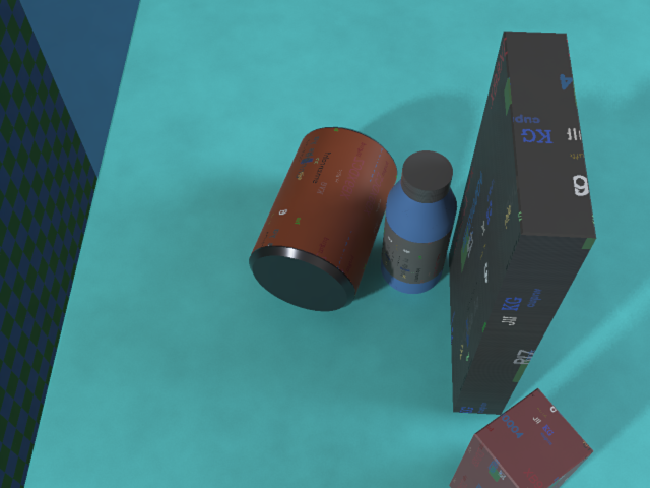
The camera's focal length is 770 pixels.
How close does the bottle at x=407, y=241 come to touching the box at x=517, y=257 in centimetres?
0.5
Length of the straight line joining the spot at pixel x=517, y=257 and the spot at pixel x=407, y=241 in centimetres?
15.9
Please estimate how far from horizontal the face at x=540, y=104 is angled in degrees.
0
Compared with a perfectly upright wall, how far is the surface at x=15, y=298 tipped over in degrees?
0
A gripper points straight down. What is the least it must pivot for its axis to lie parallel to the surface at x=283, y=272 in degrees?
0
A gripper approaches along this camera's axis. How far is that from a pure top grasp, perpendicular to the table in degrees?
32
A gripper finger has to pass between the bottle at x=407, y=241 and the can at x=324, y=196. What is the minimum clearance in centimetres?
0.4
